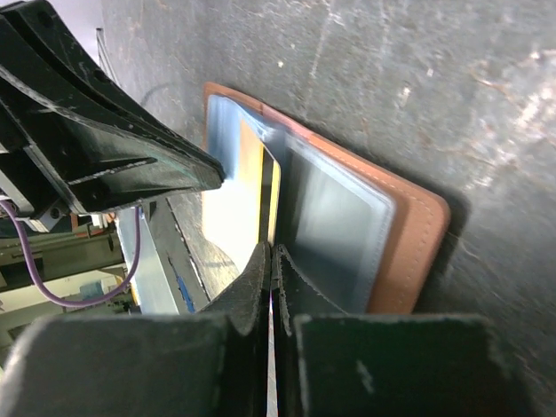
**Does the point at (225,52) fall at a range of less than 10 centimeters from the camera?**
no

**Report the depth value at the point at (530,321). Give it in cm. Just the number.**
7.8

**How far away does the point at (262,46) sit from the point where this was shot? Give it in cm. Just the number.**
15.4

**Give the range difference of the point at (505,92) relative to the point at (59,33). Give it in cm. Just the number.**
-9.6

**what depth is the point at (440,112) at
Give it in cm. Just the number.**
8.8

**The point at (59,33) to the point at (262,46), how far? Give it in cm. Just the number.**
10.3

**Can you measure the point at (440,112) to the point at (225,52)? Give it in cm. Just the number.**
13.6

